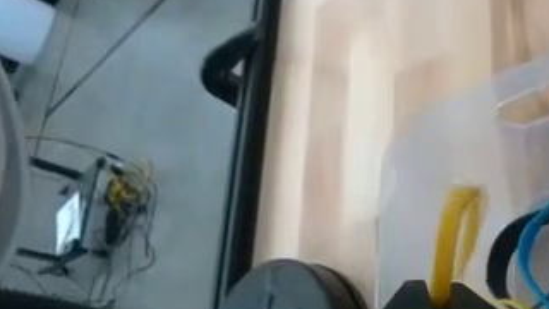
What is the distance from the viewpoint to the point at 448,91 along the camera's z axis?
1.038ft

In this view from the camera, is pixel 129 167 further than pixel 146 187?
Yes

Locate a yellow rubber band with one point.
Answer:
[452, 266]

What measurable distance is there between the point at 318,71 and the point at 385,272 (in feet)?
0.611

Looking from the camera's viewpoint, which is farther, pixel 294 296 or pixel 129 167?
pixel 129 167

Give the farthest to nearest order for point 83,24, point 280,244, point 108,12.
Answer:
point 83,24, point 108,12, point 280,244

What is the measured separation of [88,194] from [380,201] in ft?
10.193

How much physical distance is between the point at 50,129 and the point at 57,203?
53.61 inches

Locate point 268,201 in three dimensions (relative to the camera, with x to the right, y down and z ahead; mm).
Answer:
(-3, 36, 429)

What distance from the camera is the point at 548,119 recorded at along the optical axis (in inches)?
9.98

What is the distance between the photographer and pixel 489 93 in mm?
290

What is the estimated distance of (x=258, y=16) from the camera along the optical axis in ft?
1.689

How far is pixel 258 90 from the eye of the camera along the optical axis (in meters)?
0.482

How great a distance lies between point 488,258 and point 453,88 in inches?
4.64

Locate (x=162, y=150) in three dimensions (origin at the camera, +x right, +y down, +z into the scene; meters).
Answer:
(-0.551, -0.014, 3.007)

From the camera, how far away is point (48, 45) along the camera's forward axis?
16.153 feet

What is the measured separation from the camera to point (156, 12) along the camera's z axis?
3.836 meters

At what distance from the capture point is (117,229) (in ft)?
10.209
